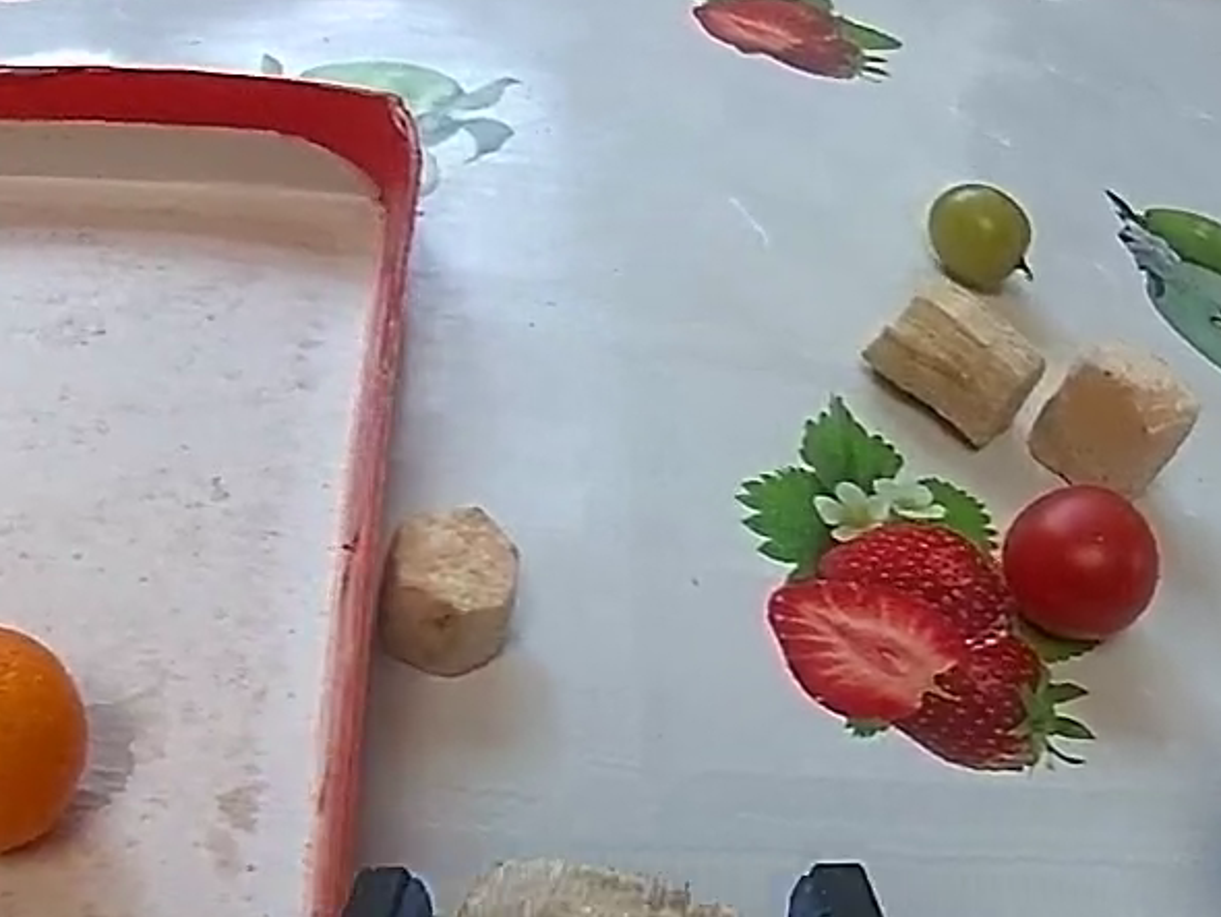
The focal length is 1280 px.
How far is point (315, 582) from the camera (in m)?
0.230
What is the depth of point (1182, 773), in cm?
23.8
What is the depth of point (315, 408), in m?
0.257
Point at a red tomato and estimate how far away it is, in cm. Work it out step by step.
Location: (1077, 555)
Endpoints: (1068, 636), (1092, 486)
Size in pixels = √((1092 - 1068)² + (636 - 486)²) = 152 px
Real size ≈ 3.1 cm
Distance from the camera = focal length × real size / size in pixels = 1280 × 3.1 / 152 = 26.1 cm
